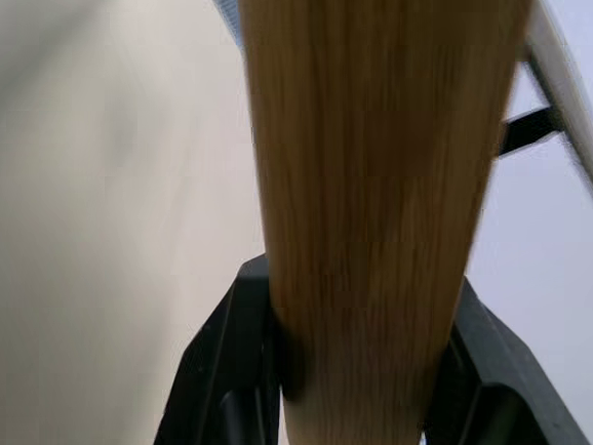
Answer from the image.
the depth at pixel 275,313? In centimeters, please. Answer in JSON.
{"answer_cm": 6.7}
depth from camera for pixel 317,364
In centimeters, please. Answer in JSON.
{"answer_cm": 6.5}
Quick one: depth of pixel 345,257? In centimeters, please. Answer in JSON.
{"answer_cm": 5.5}
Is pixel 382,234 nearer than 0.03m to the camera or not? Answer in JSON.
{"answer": false}
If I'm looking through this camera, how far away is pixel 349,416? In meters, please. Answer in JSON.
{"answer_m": 0.072}
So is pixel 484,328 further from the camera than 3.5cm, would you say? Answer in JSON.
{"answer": true}
